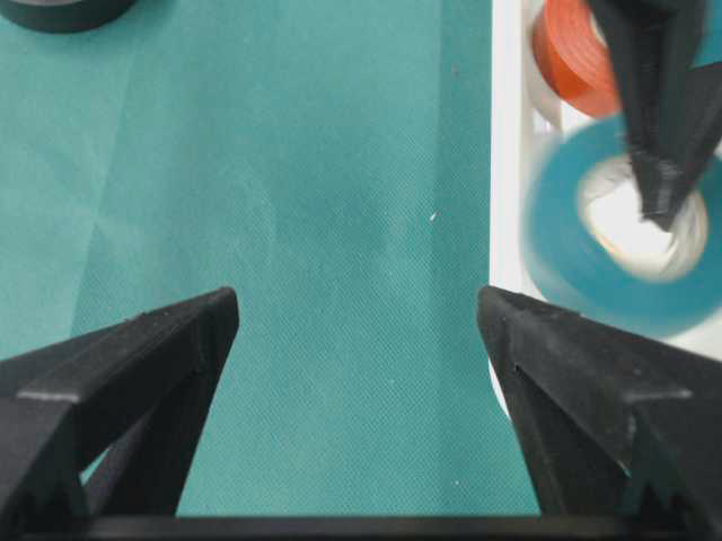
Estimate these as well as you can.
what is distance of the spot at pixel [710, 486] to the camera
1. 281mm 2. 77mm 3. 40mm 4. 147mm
2.
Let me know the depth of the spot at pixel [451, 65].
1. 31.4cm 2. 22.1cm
1.
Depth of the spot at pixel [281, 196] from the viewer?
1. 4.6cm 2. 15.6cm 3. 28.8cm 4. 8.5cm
3.
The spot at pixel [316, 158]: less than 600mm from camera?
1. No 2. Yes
2.
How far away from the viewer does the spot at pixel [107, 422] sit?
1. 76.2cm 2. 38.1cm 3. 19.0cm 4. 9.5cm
4.
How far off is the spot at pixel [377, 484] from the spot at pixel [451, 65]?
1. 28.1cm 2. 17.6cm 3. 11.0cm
2.
